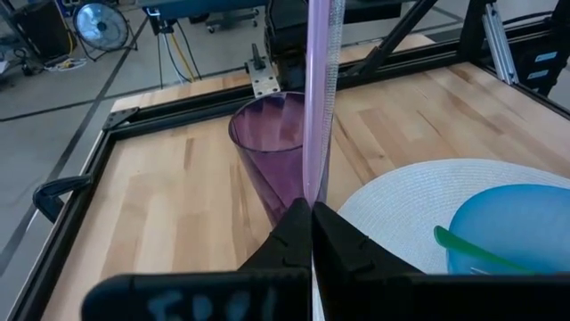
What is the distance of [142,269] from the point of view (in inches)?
13.19

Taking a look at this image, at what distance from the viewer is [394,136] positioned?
0.446 m

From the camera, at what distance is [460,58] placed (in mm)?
579

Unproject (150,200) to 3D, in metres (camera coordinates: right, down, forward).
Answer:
(-0.198, 0.053, 0.417)

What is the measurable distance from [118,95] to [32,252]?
5.492 ft

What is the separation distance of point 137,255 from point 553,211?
444mm

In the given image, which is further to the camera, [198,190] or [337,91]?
[337,91]

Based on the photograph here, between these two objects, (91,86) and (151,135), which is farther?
(91,86)

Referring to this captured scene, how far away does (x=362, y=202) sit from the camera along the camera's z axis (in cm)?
36.2

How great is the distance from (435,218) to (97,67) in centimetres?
402.9

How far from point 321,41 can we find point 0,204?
2.521m

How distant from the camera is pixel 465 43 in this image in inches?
22.19

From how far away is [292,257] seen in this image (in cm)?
6.5

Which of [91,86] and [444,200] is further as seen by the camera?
[91,86]

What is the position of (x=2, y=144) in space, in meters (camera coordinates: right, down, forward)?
(-2.351, -0.160, 2.357)

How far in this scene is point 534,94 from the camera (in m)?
0.473

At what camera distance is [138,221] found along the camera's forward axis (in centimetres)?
39.0
